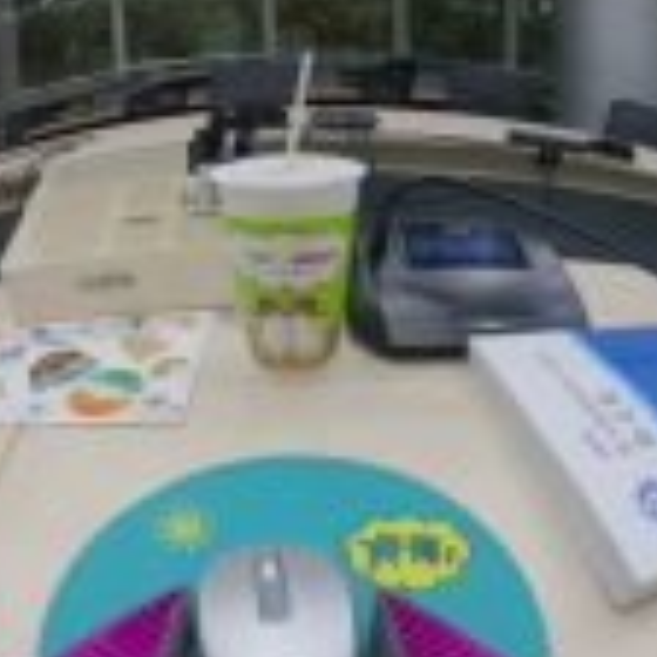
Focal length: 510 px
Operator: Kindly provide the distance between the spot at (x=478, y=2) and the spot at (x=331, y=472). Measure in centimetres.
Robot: Just about 578.2 centimetres.
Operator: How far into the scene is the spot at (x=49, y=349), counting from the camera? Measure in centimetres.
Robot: The depth is 37.7 centimetres.
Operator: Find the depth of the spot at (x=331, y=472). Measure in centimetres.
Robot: Close to 26.4 centimetres.
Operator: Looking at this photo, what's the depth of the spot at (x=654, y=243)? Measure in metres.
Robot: Roughly 1.779 metres from the viewpoint.
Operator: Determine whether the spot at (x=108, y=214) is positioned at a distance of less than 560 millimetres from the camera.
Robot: Yep.
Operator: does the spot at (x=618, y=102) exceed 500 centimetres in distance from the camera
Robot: Nope.
